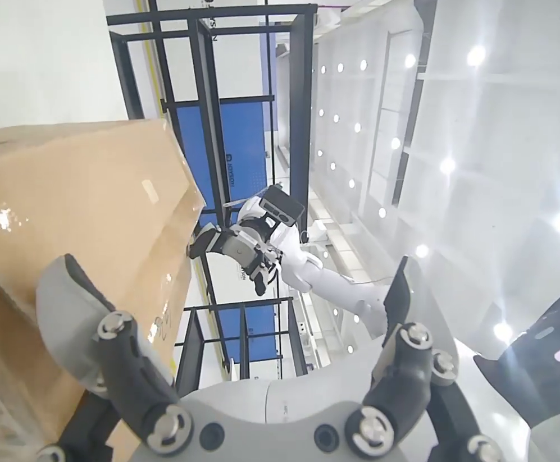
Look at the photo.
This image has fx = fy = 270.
[request] What's the camera's distance to the spot at pixel (262, 126)?
a) 9.8 feet b) 20.3 feet c) 4.7 feet
[reply] a
[request] The spot at pixel (232, 290) is how far from the camera?
a) 49.6 feet b) 25.5 feet c) 13.1 feet d) 96.5 feet
[reply] c
[request] How do the spot at pixel (367, 234) and the spot at pixel (157, 110) compare, which is closer to the camera?
a) the spot at pixel (367, 234) b) the spot at pixel (157, 110)
[reply] b
